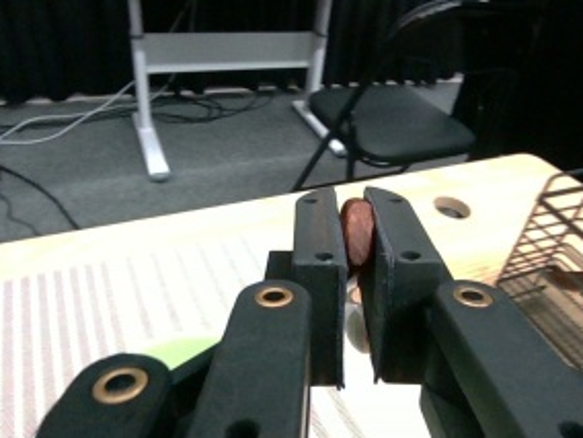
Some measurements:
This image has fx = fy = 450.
So how far away from us is the surface at (56, 120) in this picture in m? Round it. About 1.8 meters from the camera.
please estimate depth for the surface at (9, 157)
Measure in m. Round it. Maybe 1.5 meters.
Work out how far the surface at (13, 52) is from the camera's viewpoint. Measure in m. Round it. The camera is 1.7 meters from the surface at (13, 52).
Give me the direct distance from the surface at (290, 75) to the surface at (13, 52). Measure in m. Round it. Just about 1.2 meters.
Nearer to camera: the surface at (282, 64), or the surface at (120, 173)? The closer one is the surface at (120, 173).
Out of the surface at (290, 75) and the surface at (331, 200), which is closer in? Going with the surface at (331, 200).
